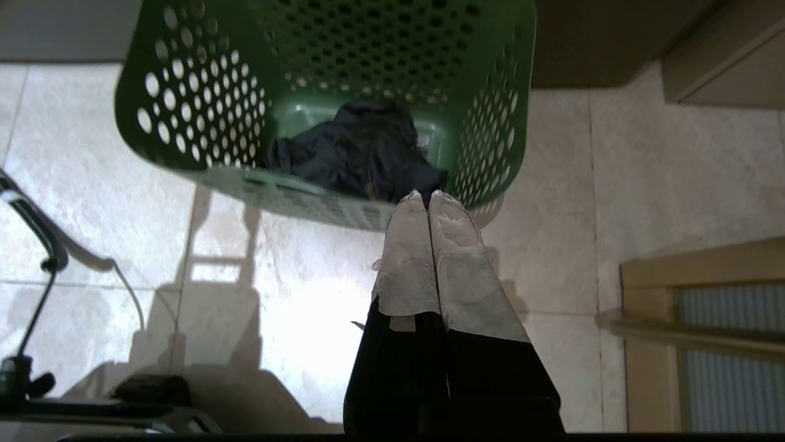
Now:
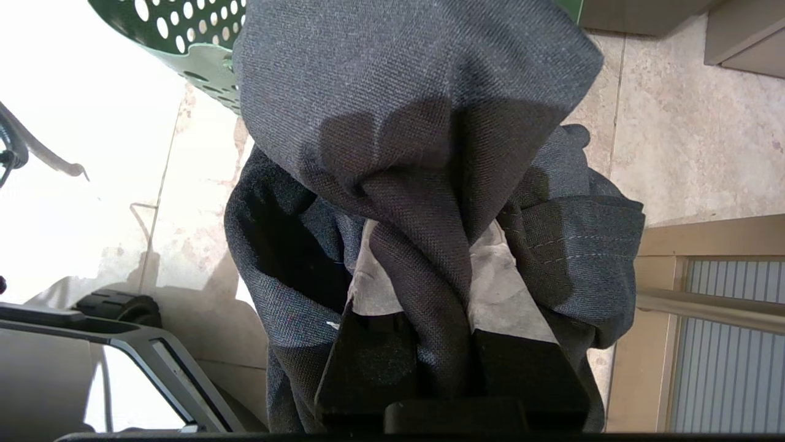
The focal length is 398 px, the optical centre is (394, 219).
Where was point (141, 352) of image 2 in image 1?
[179, 432]
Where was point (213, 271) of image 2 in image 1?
[236, 344]
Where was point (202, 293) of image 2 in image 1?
[227, 367]
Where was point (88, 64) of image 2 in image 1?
[115, 170]
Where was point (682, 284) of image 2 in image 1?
[675, 312]
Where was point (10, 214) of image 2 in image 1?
[51, 311]
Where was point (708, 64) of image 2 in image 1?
[668, 103]
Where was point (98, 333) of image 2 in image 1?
[140, 418]
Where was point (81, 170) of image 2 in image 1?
[112, 264]
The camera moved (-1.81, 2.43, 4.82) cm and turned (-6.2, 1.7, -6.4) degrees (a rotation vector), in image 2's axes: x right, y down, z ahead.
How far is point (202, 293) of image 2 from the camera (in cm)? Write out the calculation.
In image 1: (227, 367)
Lens distortion: small
Without the rotation = (227, 367) rotated by (6.2, -1.7, 6.4) degrees = (205, 302)
Shift in y = 302 - 293 = 9 px, too small to triangulate
Estimated depth: about 55.2 cm
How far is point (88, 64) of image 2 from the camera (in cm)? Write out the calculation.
In image 1: (115, 170)
Lens distortion: small
Without the rotation = (115, 170) rotated by (6.2, -1.7, 6.4) degrees = (100, 91)
Shift in y = 91 - 64 = 27 px
Pixels from centre = 91 - 219 = -128 px
Depth = (focal length * move down - pixels from centre * move ahead) / shift = (398 * 2.43 - (-128) * 4.82) / 27 = (967.14 - (-616.96)) / 27 = 1584.1 / 27 = 58.7 cm
